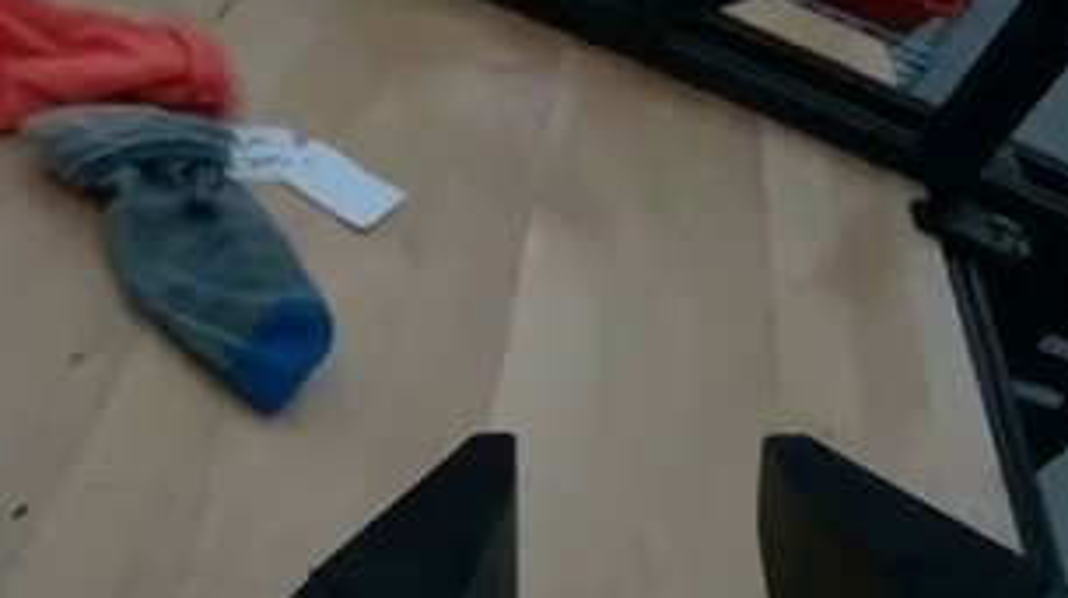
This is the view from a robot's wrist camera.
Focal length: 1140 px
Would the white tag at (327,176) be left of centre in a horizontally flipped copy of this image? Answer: No
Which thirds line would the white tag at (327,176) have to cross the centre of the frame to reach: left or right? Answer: Right
